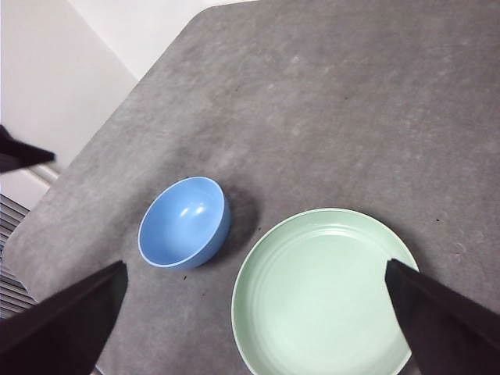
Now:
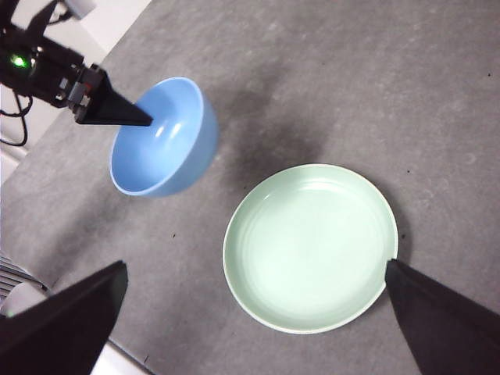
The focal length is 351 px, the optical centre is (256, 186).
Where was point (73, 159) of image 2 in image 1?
[94, 191]
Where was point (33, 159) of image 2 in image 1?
[58, 190]
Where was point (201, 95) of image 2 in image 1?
moved
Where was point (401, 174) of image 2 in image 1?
[430, 223]
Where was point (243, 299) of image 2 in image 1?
[250, 358]
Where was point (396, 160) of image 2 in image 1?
[424, 206]
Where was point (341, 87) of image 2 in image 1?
[364, 123]
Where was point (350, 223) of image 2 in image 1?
[371, 277]
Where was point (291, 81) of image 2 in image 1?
[311, 116]
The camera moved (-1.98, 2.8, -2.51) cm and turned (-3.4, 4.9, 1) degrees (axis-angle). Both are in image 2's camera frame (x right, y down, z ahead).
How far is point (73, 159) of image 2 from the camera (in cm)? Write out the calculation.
Match in image 1: (94, 191)
Lens distortion: small
Without the rotation = (94, 191) rotated by (3.4, -4.9, -1) degrees = (56, 173)
Parallax in x = 56 - 73 = -17 px
Pixels from centre = 56 - 256 = -200 px
Depth = (focal length * move right - pixels from centre * move ahead) / parallax = (351 * (-1.98) - (-200) * (-2.51)) / (-17) = (-694.98 - 502) / (-17) = -1196.98 / (-17) = 70.4 cm
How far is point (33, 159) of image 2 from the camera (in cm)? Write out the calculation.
Match in image 1: (58, 190)
Lens distortion: small
Without the rotation = (58, 190) rotated by (3.4, -4.9, -1) degrees = (16, 173)
Parallax in x = 16 - 33 = -17 px
Pixels from centre = 16 - 256 = -240 px
Depth = (focal length * move right - pixels from centre * move ahead) / parallax = (351 * (-1.98) - (-240) * (-2.51)) / (-17) = (-694.98 - 602.4) / (-17) = -1297.38 / (-17) = 76.3 cm
